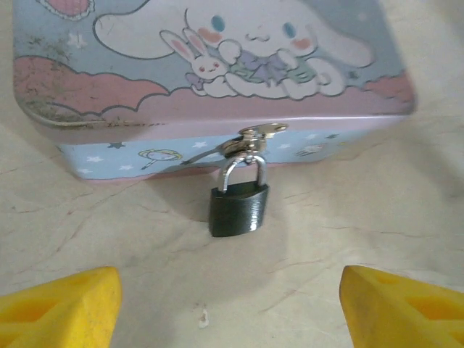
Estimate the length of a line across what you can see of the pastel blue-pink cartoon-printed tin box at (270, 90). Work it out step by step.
True size: about 16.8 cm
Edge pixels: (15, 90), (412, 90)
Apparent size = 412 - 15 = 397 px
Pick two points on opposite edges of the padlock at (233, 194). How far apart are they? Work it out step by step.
True size: about 3.0 cm
Edge pixels: (211, 193), (266, 197)
Apparent size = sqrt((266 - 211)^2 + (197 - 193)^2) = 55 px
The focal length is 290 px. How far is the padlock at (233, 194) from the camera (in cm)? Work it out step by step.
Depth = focal length * true size / apparent size = 290 * 3.0 / 55 = 15.8 cm
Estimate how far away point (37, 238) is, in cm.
14.0
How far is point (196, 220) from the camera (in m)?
0.167
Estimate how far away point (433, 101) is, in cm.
27.4
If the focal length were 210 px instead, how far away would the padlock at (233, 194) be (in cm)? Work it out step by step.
Depth = focal length * true size / apparent size = 210 * 3.0 / 55 = 11.5 cm
